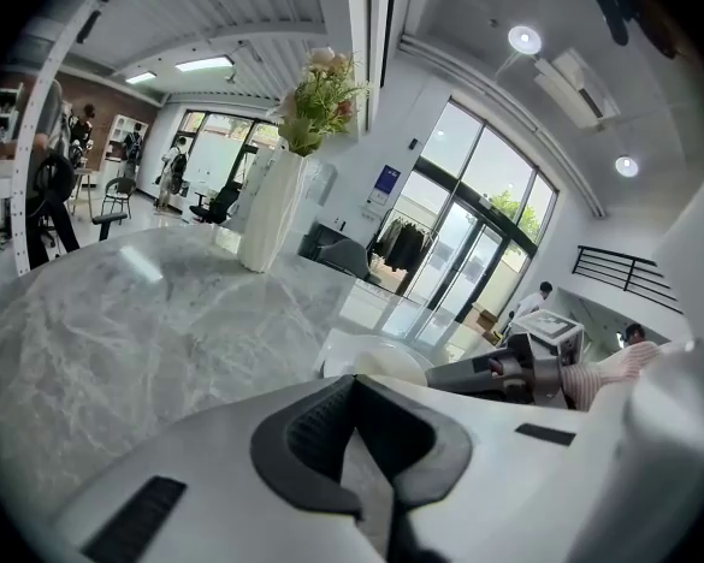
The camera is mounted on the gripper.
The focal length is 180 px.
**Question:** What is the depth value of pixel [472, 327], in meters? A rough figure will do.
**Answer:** Approximately 3.3 m

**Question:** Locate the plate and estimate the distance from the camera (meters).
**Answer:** [370, 363], 0.2 m

